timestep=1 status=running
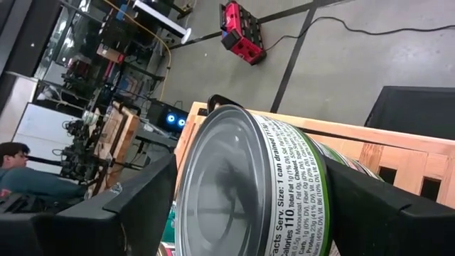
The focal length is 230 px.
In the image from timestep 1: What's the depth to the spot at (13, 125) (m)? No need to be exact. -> The camera's distance to the spot at (13, 125) comes out to 3.6 meters.
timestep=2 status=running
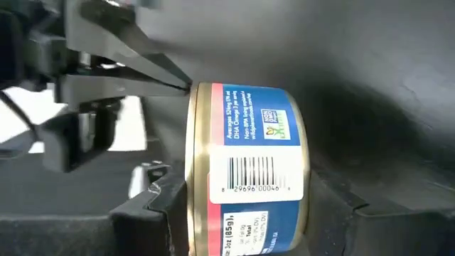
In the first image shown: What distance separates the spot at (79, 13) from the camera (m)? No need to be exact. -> Seen from the camera, the spot at (79, 13) lies at a depth of 3.6 meters.
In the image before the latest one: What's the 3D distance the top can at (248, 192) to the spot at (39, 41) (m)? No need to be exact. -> The estimated distance from the spot at (39, 41) to the top can at (248, 192) is 4.8 meters.
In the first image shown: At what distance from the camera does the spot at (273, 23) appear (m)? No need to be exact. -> The depth of the spot at (273, 23) is 2.1 meters.
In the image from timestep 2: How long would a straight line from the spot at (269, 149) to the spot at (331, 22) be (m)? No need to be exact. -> The spot at (269, 149) and the spot at (331, 22) sit about 0.1 meters from each other.
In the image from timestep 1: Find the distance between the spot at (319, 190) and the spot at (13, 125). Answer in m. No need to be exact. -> The segment joining the spot at (319, 190) and the spot at (13, 125) has a length of 4.9 meters.
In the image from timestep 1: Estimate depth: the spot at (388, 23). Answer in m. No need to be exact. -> The distance between the lens and the spot at (388, 23) is 1.2 meters.
